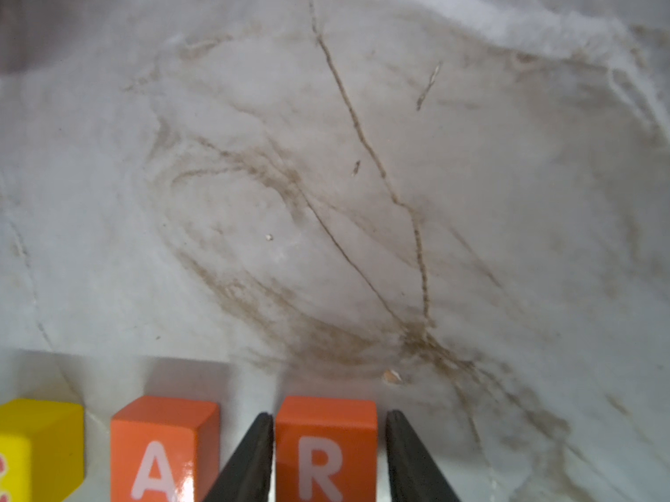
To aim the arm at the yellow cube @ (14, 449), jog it 9.8 cm left and 0.2 cm down.
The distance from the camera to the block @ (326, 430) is 8.4 cm.
